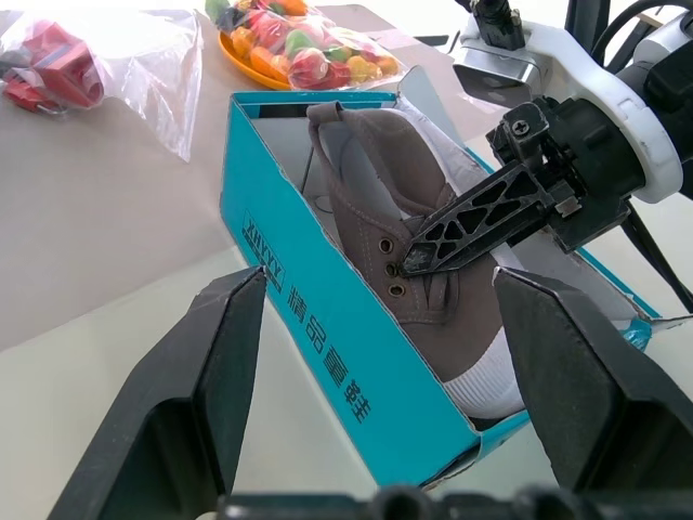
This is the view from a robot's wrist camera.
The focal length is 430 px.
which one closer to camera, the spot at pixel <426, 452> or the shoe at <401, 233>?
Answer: Out of the spot at pixel <426, 452> and the shoe at <401, 233>, closest to the camera is the spot at pixel <426, 452>.
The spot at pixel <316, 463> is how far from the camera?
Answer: In this image, the depth of the spot at pixel <316, 463> is roughly 8.1 inches.
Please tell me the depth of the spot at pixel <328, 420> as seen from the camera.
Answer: Looking through the camera, the spot at pixel <328, 420> is about 8.7 inches away.
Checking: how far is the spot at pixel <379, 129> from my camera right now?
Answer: From the lens, the spot at pixel <379, 129> is about 9.4 inches away.
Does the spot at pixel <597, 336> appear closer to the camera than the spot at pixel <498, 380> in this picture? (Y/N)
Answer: Y
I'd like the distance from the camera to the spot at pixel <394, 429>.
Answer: Measured from the camera, the spot at pixel <394, 429> is 7.1 inches away.
